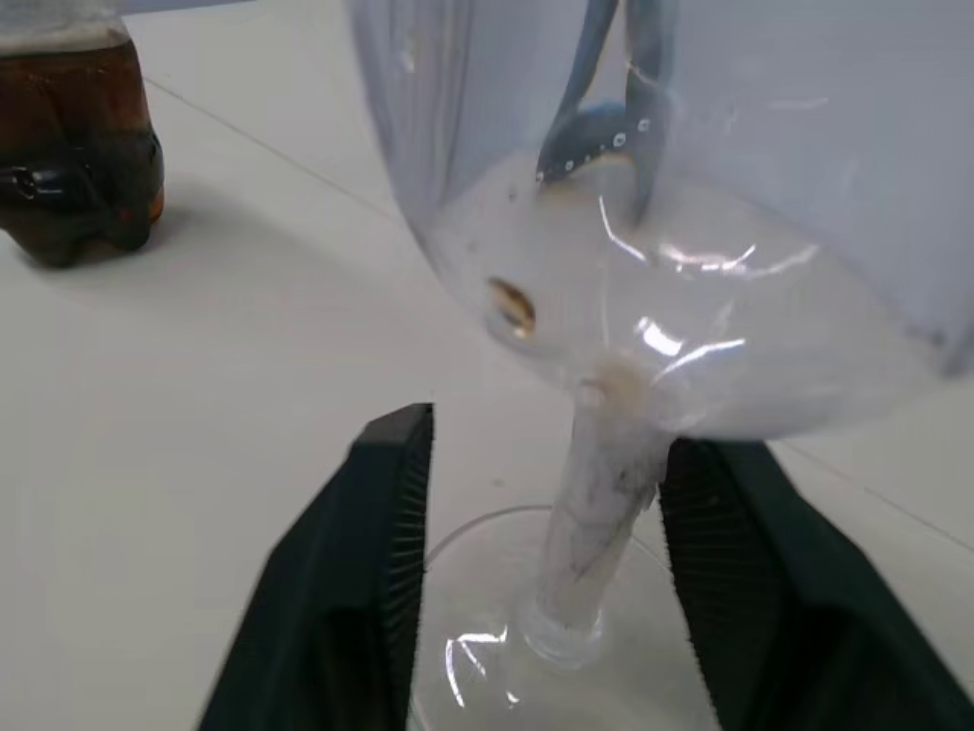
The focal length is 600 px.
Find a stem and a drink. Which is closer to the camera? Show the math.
Stem: at (617, 453), depth ≈ 8.0 cm
Drink: at (79, 143), depth ≈ 21.0 cm
Comparison: 8.0 < 21.0
Answer: stem
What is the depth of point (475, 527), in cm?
13.4
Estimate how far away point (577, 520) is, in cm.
8.9
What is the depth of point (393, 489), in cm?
7.0
